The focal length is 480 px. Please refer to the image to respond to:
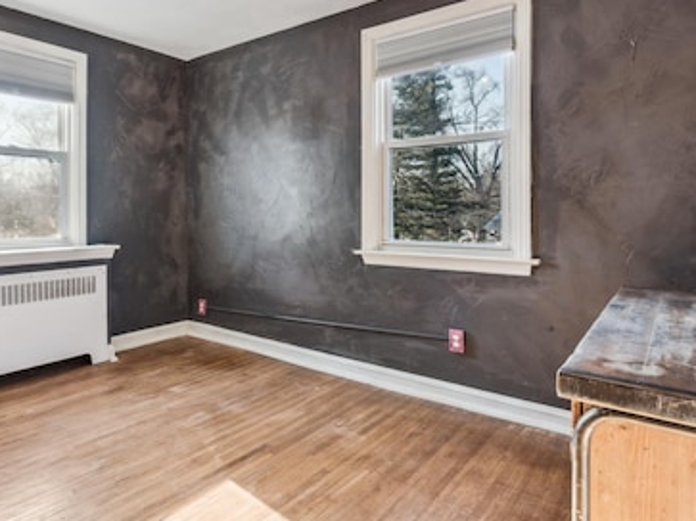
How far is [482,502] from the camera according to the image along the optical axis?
2.07 meters

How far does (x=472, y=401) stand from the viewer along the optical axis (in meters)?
2.95

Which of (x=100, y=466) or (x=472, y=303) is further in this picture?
(x=472, y=303)

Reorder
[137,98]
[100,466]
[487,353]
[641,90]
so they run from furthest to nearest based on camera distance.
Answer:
[137,98]
[487,353]
[641,90]
[100,466]

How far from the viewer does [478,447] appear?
252 centimetres

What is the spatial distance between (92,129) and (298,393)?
7.98ft

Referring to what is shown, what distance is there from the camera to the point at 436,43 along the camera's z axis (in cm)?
293

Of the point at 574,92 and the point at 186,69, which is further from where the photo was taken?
the point at 186,69

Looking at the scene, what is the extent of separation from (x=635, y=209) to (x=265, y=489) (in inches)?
81.9

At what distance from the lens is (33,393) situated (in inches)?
106

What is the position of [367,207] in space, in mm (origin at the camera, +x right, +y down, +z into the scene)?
(91, -357, 3221)

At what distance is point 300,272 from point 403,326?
857 millimetres

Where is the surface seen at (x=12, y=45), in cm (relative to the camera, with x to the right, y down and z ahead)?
(-223, -144, 273)

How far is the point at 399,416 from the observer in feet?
9.20

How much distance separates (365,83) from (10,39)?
7.81ft

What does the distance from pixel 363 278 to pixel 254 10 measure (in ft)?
6.46

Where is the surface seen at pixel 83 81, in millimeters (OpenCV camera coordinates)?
(-1965, -1334, 3165)

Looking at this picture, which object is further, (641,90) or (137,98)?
(137,98)

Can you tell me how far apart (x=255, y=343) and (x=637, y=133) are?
108 inches

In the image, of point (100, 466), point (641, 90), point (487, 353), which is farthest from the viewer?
point (487, 353)

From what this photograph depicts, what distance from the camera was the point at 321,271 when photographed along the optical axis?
3479mm

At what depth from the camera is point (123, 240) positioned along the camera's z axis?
3.62 m

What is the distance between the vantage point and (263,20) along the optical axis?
328cm
